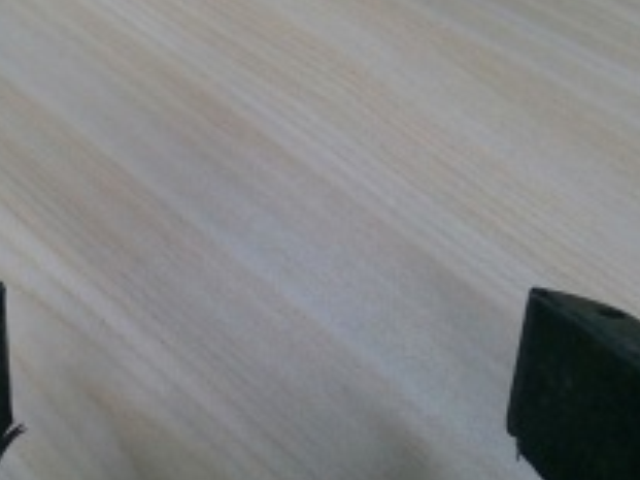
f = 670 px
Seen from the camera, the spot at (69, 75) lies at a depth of 15.2 cm.
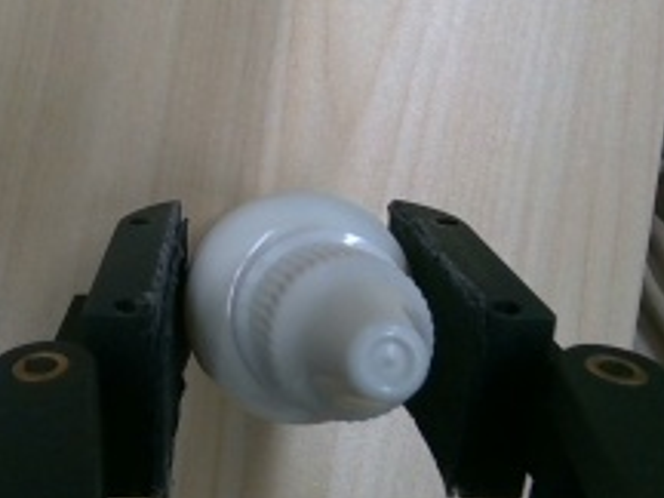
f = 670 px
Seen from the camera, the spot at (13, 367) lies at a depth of 6.5 cm.
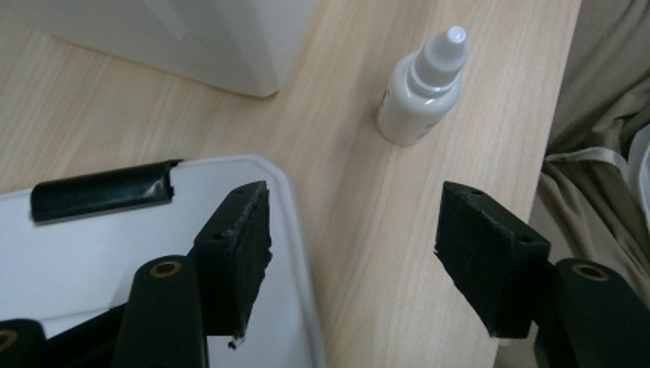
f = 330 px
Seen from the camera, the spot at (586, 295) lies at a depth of 6.1 cm.
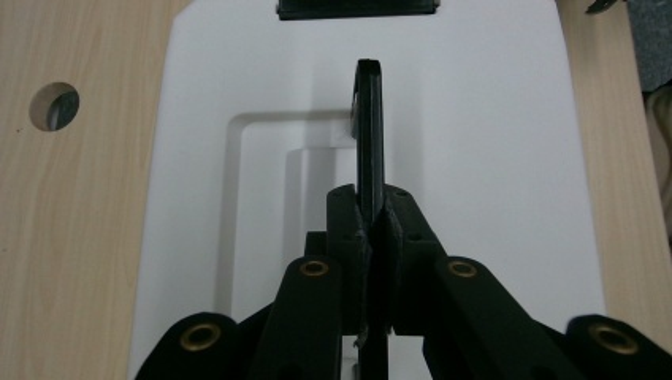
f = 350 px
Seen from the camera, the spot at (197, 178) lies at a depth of 15.8 cm.
